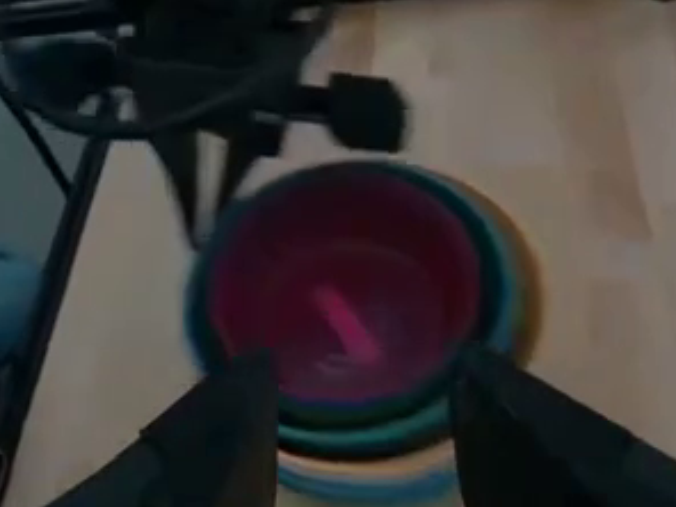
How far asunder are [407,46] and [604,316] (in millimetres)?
270

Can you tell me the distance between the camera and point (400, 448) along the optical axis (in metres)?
0.33

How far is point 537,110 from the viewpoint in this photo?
53.2 centimetres

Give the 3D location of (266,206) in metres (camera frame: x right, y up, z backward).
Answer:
(-0.038, 0.024, -0.379)

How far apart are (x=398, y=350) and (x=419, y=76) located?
284 millimetres

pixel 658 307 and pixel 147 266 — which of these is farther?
pixel 147 266

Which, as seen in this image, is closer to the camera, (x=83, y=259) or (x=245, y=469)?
(x=245, y=469)

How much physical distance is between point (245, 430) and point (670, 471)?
0.04 meters

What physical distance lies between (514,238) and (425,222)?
0.04 meters

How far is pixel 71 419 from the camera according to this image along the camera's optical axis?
1.443ft

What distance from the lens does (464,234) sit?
35.9cm

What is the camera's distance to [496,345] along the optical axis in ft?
1.09

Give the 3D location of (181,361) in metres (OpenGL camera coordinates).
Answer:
(-0.098, -0.067, -0.454)

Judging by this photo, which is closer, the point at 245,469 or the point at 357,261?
the point at 245,469

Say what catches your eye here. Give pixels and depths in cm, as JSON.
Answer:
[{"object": "bowls", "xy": [348, 302], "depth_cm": 36.7}]

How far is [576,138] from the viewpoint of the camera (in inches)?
20.21

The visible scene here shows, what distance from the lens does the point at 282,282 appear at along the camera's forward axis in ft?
1.23

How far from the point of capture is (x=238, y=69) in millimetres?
302
